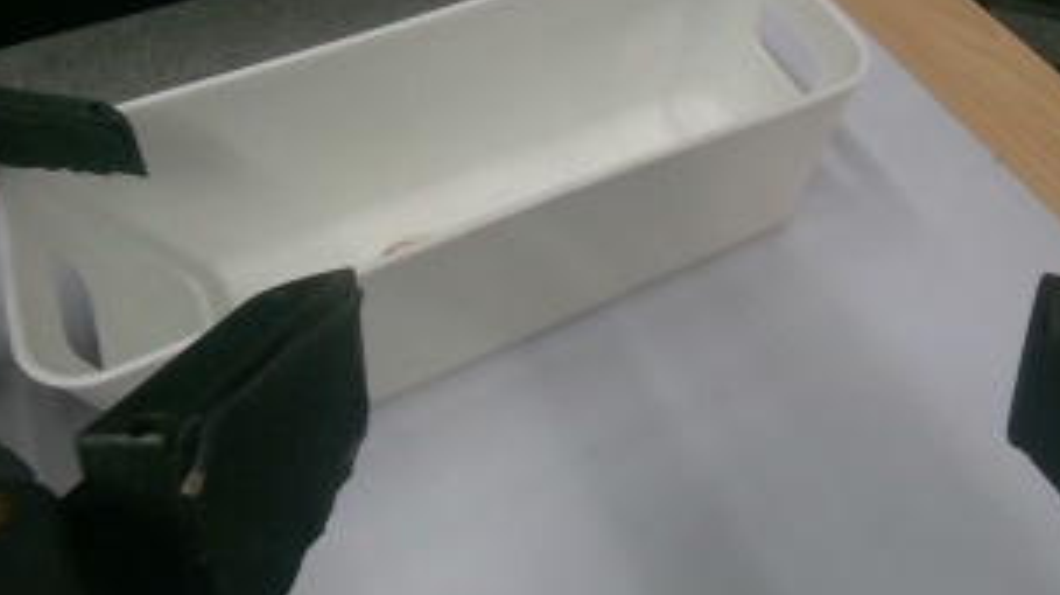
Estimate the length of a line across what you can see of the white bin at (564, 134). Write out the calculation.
True span ≈ 27.3 cm
Opposite edges: (13, 325), (866, 62)
Span in the image = √((866 - 13)² + (325 - 62)²) = 893 px
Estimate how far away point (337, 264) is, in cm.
33.2
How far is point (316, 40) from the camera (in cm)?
135.4
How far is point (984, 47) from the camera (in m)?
0.44
